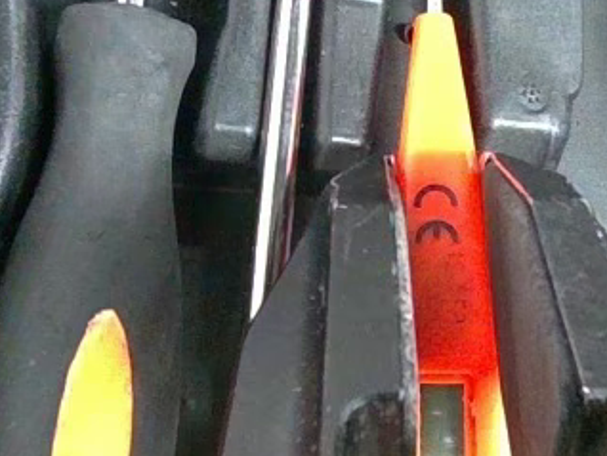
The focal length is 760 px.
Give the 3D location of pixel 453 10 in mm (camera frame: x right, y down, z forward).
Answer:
(24, -35, 116)

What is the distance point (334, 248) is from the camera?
0.259 feet

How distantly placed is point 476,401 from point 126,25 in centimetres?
6.5

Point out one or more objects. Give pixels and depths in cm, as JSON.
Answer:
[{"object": "screwdriver", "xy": [83, 311], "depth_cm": 9.3}, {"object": "small orange tester pen", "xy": [436, 140], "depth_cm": 10.2}]

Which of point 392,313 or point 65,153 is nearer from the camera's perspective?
point 392,313

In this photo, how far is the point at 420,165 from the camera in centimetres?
10.1

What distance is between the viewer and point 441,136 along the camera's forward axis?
4.03 inches

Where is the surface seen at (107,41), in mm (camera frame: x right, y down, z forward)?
(-25, -24, 98)

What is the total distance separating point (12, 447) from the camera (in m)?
0.09

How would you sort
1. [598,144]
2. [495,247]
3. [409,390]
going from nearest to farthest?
[409,390] < [495,247] < [598,144]

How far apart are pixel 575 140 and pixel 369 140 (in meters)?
0.04

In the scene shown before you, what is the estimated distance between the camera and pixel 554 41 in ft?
0.37

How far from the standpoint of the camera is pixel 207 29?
0.11 metres

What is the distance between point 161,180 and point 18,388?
0.096ft

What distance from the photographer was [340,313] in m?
0.07

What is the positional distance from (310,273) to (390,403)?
0.02m

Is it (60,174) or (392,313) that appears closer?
(392,313)

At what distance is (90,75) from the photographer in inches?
3.83
